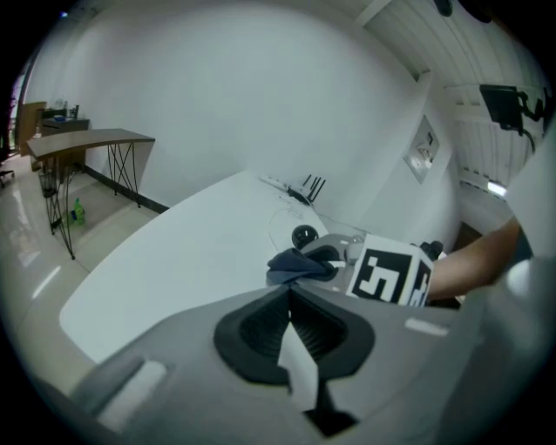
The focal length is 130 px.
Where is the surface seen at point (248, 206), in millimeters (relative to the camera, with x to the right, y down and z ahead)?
(-109, -59, 484)

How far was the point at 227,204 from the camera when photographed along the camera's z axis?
0.425 meters

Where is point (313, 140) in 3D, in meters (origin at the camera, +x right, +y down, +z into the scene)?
(0.280, -0.659, 0.931)

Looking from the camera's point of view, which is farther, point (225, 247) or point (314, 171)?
point (314, 171)

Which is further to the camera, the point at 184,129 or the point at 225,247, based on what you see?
the point at 184,129

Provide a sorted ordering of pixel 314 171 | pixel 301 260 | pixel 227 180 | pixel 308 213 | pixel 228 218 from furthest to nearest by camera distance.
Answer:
pixel 314 171
pixel 308 213
pixel 227 180
pixel 228 218
pixel 301 260

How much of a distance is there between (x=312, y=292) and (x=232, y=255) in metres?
0.210

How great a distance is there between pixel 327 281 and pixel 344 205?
3.985 feet

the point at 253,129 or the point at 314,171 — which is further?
the point at 314,171

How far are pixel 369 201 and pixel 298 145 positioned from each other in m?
0.779

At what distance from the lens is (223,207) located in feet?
1.306

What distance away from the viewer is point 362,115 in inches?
31.57

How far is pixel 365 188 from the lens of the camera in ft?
3.485

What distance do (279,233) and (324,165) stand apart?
2.918 ft

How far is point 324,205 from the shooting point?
3.917ft

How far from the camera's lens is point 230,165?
98.8cm

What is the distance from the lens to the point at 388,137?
0.869m

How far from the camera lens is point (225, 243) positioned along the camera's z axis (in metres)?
0.280

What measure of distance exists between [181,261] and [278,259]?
0.166m

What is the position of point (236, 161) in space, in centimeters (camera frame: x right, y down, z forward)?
(-33.4, -49.0, 97.6)

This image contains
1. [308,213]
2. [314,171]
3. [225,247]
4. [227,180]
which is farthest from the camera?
[314,171]

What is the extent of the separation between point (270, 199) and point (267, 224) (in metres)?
0.258

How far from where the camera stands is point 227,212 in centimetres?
38.6
